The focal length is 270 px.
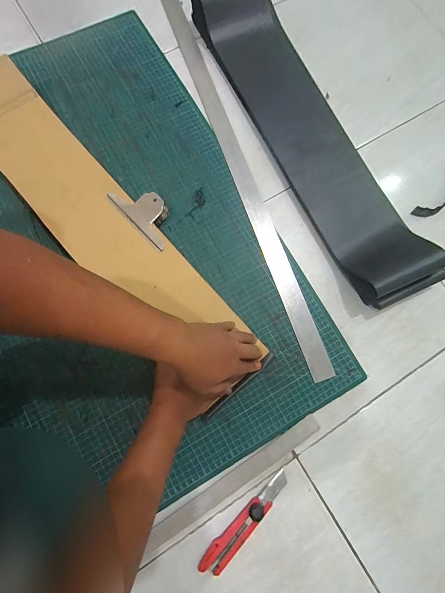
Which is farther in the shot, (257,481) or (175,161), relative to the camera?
(175,161)

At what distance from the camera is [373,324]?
478mm

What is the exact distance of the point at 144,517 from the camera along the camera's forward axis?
11.58 inches

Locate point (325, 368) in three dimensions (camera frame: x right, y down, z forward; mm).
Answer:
(175, 122, 458)

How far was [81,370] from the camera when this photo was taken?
1.441ft

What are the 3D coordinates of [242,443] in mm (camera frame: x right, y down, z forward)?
(32, 235, 429)

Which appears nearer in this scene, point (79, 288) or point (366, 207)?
point (79, 288)

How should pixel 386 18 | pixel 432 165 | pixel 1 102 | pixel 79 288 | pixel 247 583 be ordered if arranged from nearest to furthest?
1. pixel 79 288
2. pixel 247 583
3. pixel 1 102
4. pixel 432 165
5. pixel 386 18

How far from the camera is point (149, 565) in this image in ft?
1.284

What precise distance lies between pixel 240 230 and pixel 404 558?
57.5cm

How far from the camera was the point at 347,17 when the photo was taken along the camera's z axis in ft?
2.022

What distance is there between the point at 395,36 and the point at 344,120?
0.250 meters

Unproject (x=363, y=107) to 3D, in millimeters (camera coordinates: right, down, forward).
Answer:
(301, -402, 580)

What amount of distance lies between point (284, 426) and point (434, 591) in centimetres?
31.3

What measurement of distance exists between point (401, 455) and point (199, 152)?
0.645 meters

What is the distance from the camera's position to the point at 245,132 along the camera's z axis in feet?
1.841

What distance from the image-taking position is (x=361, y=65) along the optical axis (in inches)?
23.28

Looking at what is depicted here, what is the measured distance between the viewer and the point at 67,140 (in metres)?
0.489

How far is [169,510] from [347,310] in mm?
435

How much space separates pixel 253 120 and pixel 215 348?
0.495 meters

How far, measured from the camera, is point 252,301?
48.0cm

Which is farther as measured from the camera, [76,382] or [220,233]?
[220,233]

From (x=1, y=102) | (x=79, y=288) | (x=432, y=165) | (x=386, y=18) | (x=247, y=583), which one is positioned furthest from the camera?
(x=386, y=18)
